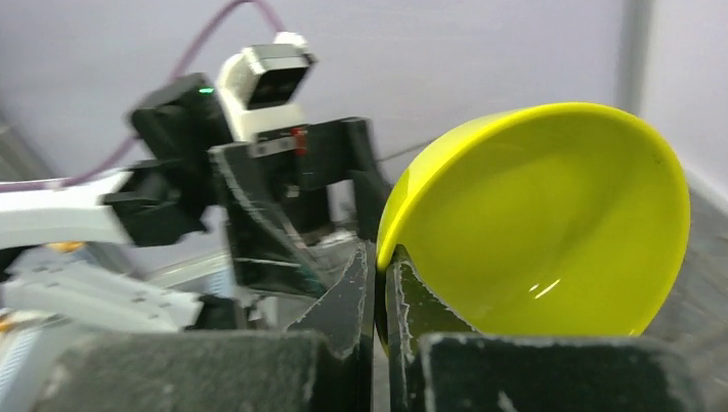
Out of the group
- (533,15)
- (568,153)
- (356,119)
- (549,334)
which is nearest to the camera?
(568,153)

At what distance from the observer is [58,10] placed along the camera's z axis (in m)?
0.610

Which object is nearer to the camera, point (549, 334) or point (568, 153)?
point (568, 153)

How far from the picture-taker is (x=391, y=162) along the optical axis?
0.821 metres

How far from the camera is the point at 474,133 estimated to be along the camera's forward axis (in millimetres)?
120

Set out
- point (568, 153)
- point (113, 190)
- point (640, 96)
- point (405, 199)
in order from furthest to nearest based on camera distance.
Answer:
point (640, 96) → point (113, 190) → point (568, 153) → point (405, 199)

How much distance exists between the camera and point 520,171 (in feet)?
0.541

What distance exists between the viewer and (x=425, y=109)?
30.42 inches

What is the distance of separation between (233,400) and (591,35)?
86.4 cm

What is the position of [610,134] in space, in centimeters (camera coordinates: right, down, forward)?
(7.9, -2.3, 13.7)

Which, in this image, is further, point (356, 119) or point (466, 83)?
point (466, 83)

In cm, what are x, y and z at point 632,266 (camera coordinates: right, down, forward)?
(10.2, 2.3, 16.1)

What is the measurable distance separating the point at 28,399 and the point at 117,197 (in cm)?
55.8

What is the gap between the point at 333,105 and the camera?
2.442ft

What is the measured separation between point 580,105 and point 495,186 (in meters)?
0.052

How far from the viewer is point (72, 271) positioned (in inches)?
20.16

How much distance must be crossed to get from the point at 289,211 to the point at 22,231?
0.279 metres

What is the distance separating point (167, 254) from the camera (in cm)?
86.5

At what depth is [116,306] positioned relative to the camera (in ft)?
1.687

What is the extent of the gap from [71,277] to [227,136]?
0.292 meters

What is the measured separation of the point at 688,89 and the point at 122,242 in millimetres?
811

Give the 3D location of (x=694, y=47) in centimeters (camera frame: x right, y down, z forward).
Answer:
(49.9, -24.0, 63.4)

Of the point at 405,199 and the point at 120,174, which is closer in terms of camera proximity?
the point at 405,199
